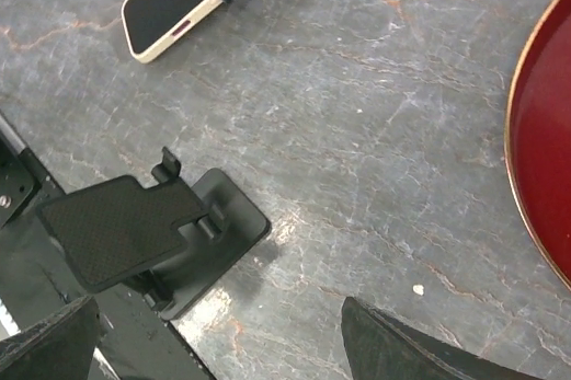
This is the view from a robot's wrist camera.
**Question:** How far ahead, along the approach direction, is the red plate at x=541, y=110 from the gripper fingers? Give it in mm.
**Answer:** 158 millimetres.

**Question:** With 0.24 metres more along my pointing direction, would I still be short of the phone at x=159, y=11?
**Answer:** Yes.

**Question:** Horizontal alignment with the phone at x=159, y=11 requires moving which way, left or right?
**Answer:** Left.

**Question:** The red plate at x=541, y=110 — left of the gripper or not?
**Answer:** No.

